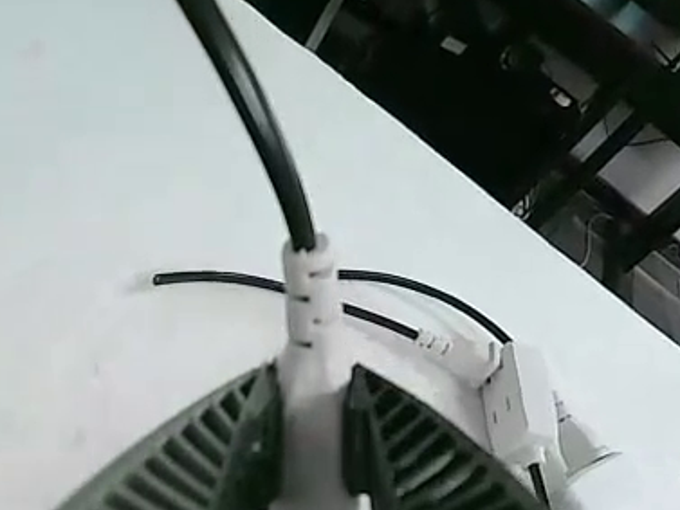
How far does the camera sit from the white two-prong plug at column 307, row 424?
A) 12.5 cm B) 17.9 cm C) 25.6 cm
A) 12.5 cm
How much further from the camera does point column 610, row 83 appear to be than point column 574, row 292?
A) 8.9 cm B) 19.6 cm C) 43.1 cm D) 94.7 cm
D) 94.7 cm
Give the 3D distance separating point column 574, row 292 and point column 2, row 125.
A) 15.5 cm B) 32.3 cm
B) 32.3 cm
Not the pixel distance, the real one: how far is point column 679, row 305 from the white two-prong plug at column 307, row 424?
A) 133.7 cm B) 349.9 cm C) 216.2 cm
C) 216.2 cm
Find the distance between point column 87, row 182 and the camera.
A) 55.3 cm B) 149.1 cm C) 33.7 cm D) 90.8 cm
C) 33.7 cm
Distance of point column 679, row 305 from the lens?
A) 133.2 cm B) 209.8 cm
B) 209.8 cm
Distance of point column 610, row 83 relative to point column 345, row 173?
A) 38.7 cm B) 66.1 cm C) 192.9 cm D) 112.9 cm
D) 112.9 cm
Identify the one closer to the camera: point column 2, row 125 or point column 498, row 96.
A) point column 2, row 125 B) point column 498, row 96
A) point column 2, row 125
